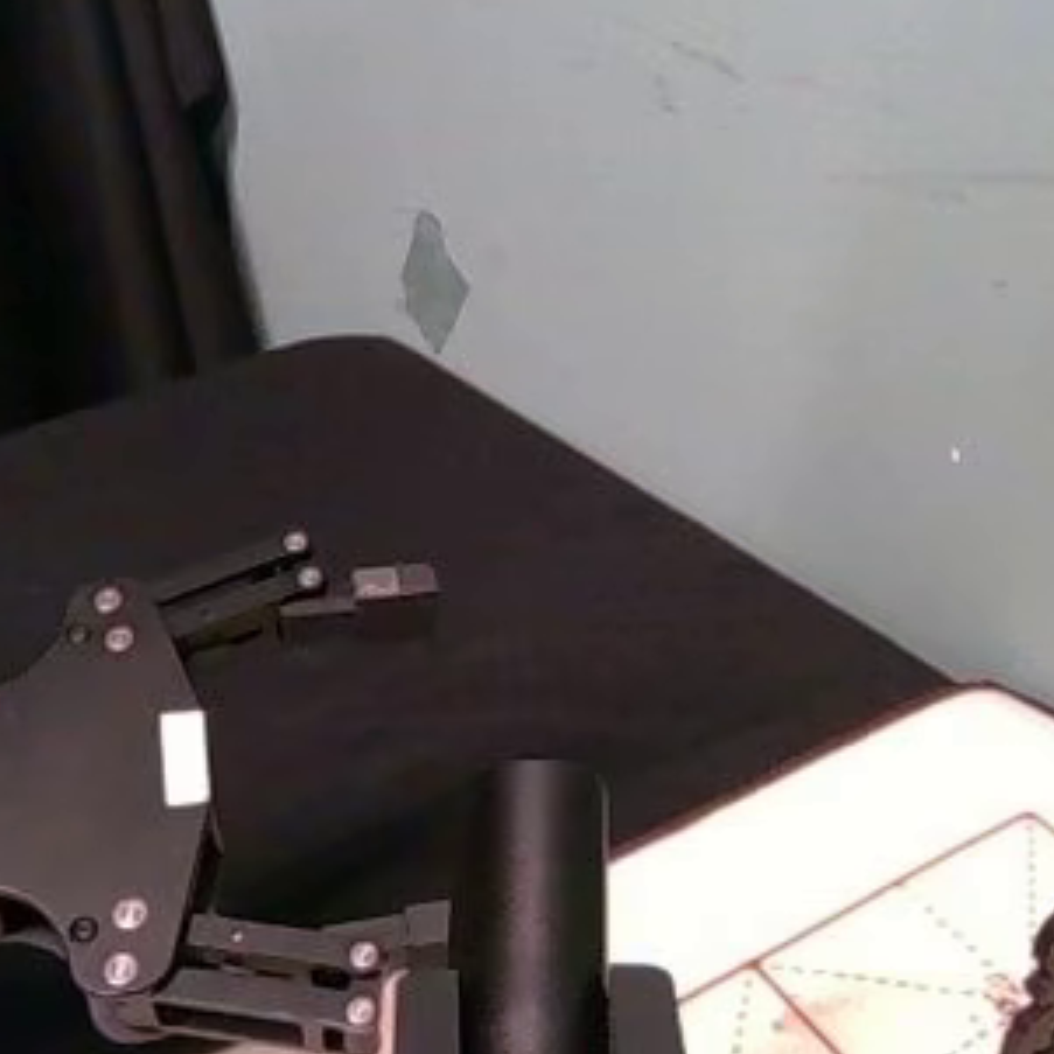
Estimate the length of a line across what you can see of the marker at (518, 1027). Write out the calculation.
Real size ≈ 1.6 cm
Opposite edges: (463, 1027), (604, 1027)
Size in pixels = 604 - 463 = 141 px
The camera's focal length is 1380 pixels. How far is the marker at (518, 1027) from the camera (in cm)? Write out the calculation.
Distance from the camera = focal length * real size / size in pixels = 1380 * 1.6 / 141 = 15.7 cm
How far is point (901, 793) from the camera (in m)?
0.41
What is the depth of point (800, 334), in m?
0.48
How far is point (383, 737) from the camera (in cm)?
46.1
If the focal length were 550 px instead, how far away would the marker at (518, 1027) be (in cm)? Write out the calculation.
Distance from the camera = focal length * real size / size in pixels = 550 * 1.6 / 141 = 6.2 cm
